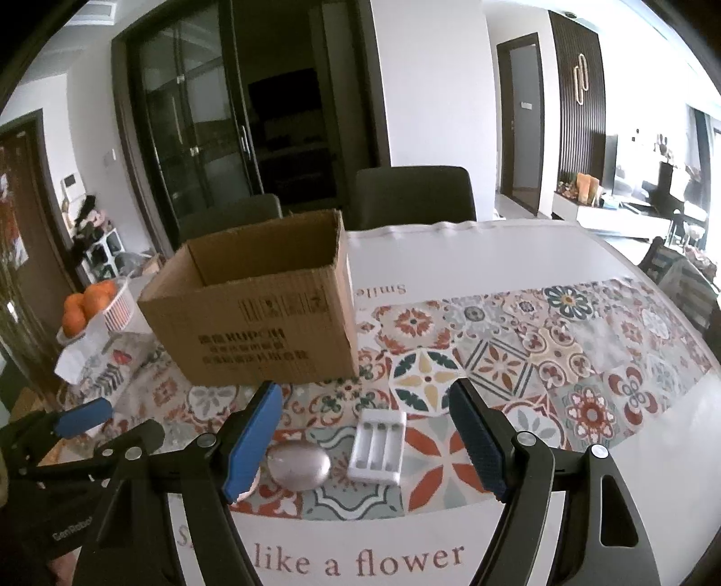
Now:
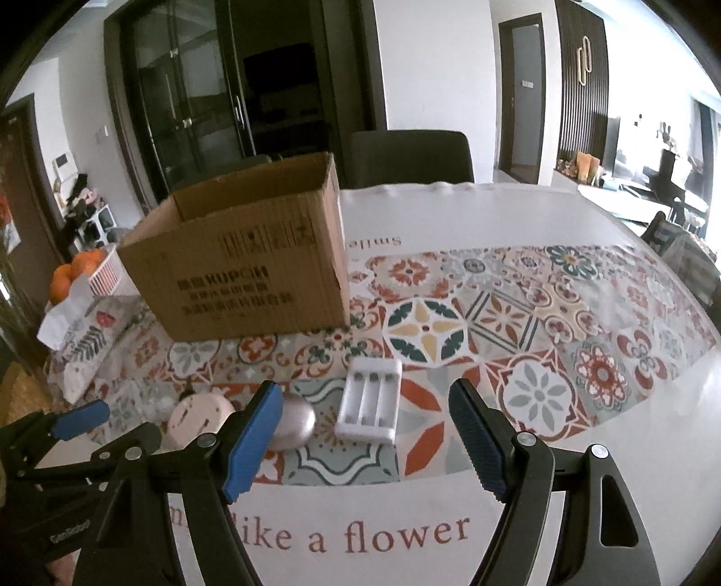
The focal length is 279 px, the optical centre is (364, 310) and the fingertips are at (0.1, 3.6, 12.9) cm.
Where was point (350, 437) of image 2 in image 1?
[361, 480]
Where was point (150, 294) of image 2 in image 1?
[170, 343]
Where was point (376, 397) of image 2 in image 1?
[383, 445]
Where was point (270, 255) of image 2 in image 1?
[287, 320]
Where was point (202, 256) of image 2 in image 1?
[222, 317]
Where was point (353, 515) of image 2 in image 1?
[363, 544]
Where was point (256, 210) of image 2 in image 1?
[273, 282]
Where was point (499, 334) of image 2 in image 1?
[495, 382]
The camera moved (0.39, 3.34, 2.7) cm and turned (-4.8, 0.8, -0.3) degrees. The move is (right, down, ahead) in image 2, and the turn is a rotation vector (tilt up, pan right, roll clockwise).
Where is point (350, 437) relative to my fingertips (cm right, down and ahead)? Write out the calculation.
Same point in image 1: (361, 480)
Lens distortion: too large to triangulate
Estimated depth ≈ 19.7 cm
Right of the camera ≈ -1.1 cm
Down from the camera ≈ 9.7 cm
From the fingertips = (right, down, depth) − fingertips = (-1.1, 9.7, 19.7) − (0.1, 3.6, 12.9) = (-1.2, 6.1, 6.8) cm
Between the fingers? no
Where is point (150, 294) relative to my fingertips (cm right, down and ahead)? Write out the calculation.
Same point in image 1: (170, 343)
Lens distortion: too large to triangulate
Estimated depth ≈ 23.5 cm
Right of the camera ≈ -23.2 cm
Down from the camera ≈ -1.8 cm
From the fingertips = (right, down, depth) − fingertips = (-23.2, -1.8, 23.5) − (0.1, 3.6, 12.9) = (-23.3, -5.4, 10.6) cm
Between the fingers? no
